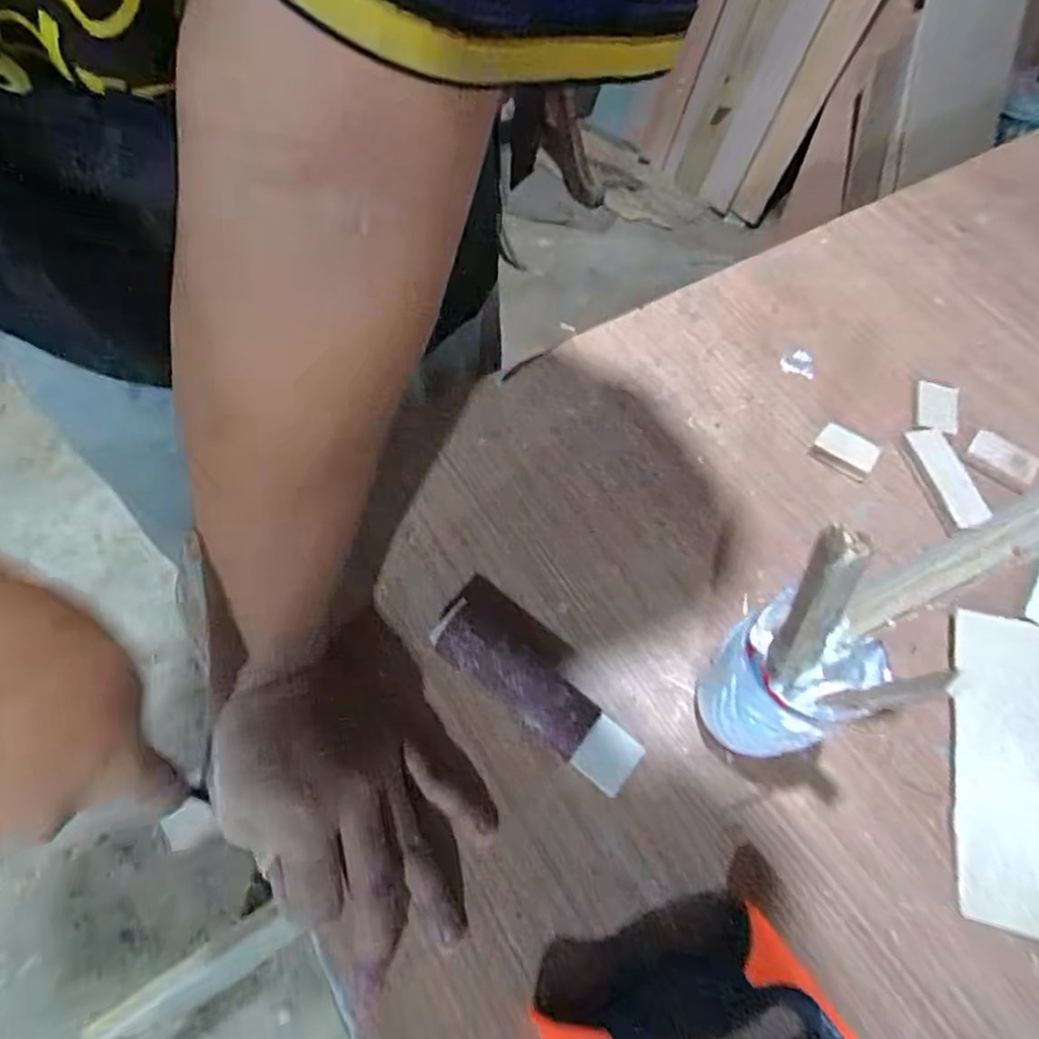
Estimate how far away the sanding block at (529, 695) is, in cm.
35.2
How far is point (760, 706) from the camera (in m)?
0.29
